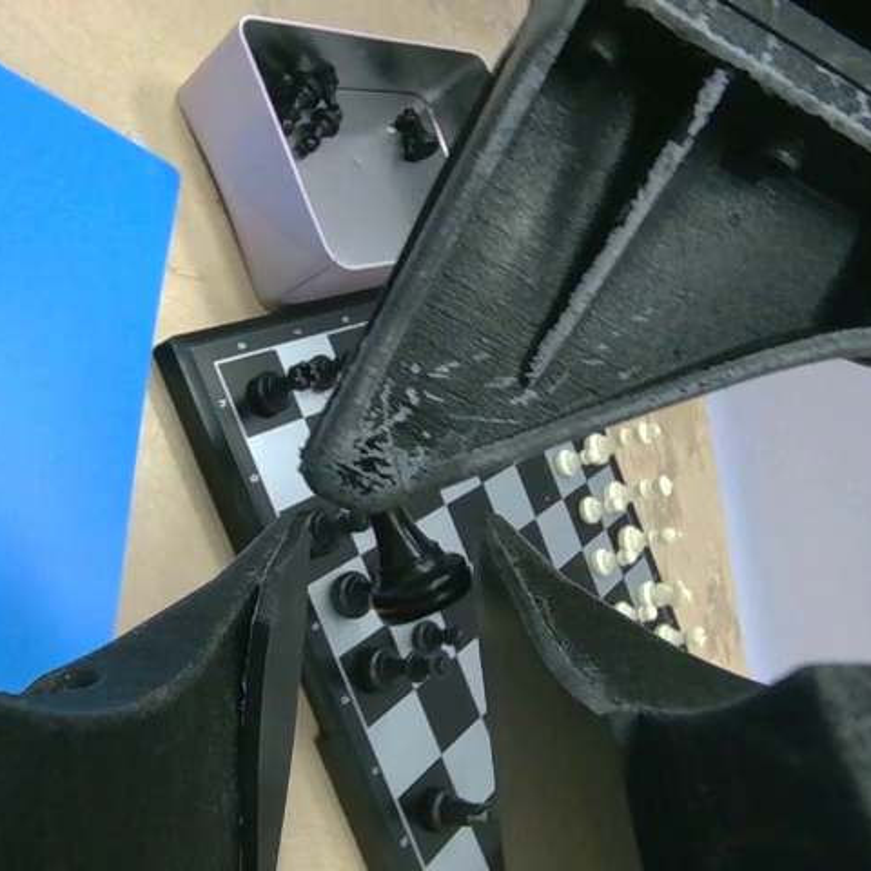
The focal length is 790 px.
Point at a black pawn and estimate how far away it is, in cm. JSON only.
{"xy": [423, 576], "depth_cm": 12.7}
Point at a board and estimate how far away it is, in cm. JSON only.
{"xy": [401, 735], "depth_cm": 32.9}
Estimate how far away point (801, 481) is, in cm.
63.5
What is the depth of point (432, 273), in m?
0.11
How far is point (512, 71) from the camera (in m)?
0.10
